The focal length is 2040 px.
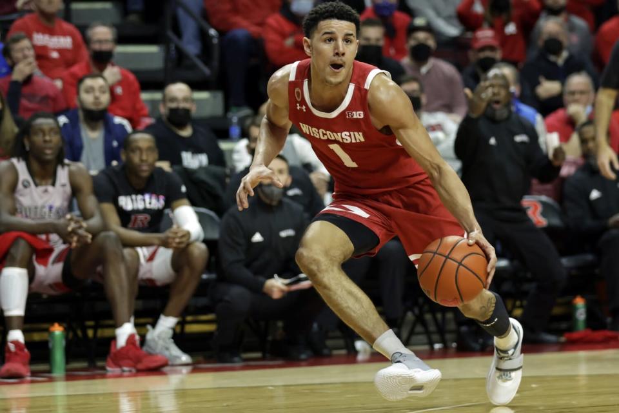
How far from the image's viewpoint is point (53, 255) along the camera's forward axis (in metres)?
14.2

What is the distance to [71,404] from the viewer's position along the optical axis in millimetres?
9227

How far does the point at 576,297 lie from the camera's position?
16.9m

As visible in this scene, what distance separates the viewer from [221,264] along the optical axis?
579 inches

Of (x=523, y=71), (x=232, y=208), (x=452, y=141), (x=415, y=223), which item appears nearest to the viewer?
(x=415, y=223)

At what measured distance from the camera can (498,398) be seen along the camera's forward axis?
28.8 ft

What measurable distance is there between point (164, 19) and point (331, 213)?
11.3 m

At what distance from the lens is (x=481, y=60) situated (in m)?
19.9

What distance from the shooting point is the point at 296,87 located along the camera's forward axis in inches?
360

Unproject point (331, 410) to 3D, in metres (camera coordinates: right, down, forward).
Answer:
(0.09, 0.84, 8.41)

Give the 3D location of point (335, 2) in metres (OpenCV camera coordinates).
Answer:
(0.11, -0.89, 8.95)

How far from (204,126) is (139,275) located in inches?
114

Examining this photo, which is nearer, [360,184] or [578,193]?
[360,184]

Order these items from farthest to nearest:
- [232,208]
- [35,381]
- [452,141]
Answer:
[452,141]
[232,208]
[35,381]

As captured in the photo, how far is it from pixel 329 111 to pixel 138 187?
6000 mm

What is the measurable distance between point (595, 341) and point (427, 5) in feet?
27.1

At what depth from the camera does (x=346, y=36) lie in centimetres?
881

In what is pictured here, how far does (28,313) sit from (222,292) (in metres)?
1.55

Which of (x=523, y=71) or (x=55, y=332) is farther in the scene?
(x=523, y=71)

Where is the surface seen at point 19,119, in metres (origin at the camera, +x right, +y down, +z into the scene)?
(-2.19, -0.66, 15.39)

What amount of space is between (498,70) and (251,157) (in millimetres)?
2055

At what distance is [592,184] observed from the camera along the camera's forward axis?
1737 cm

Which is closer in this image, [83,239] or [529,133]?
[83,239]
